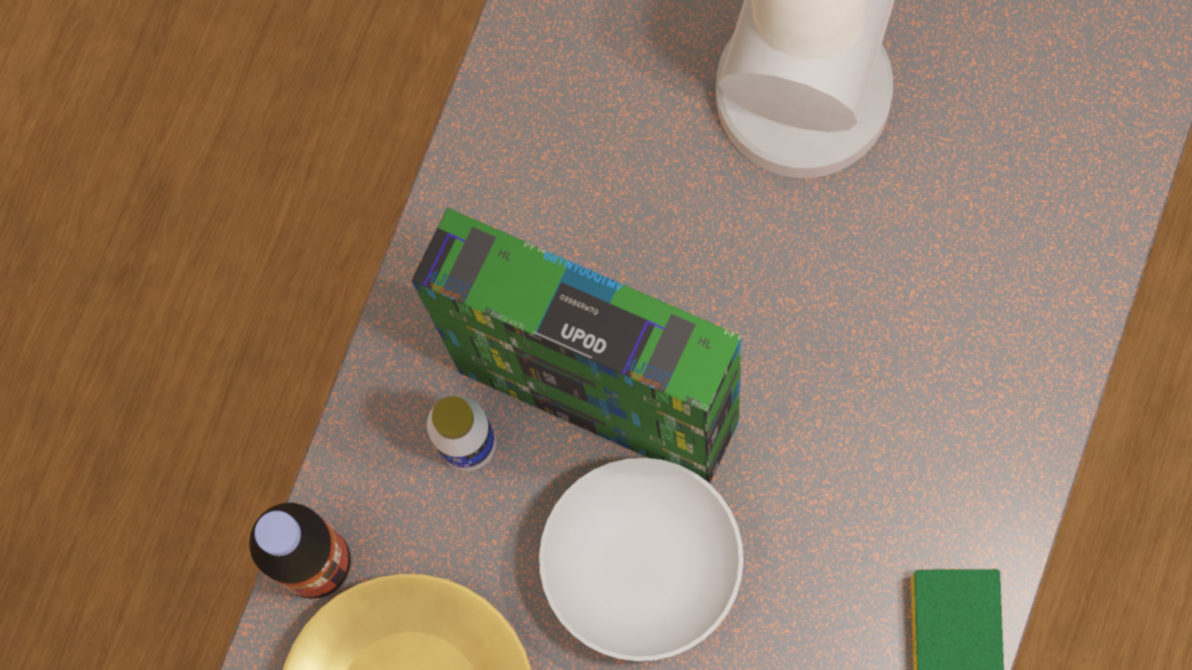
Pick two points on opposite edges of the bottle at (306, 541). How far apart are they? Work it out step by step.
True size ≈ 5.5 cm
Opposite edges: (279, 582), (322, 518)
Size in the image = √((322 - 279)² + (582 - 518)²) = 77 px
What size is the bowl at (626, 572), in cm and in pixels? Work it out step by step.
True size ≈ 15.1 cm
Opposite edges: (569, 630), (712, 487)
Size in the image = √((712 - 569)² + (630 - 487)²) = 202 px
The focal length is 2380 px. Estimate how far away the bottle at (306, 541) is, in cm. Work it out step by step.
Depth = focal length × true size / size in the image = 2380 × 5.5 / 77 = 170.0 cm
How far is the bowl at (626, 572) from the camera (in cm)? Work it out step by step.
Depth = focal length × true size / size in the image = 2380 × 15.1 / 202 = 177.9 cm
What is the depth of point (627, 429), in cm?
174.9
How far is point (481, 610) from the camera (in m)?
1.792
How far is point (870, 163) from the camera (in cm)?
187.7
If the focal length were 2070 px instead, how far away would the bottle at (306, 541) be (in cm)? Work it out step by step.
Depth = focal length × true size / size in the image = 2070 × 5.5 / 77 = 147.9 cm
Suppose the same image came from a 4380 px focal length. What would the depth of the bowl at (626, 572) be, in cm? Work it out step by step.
Depth = focal length × true size / size in the image = 4380 × 15.1 / 202 = 327.4 cm
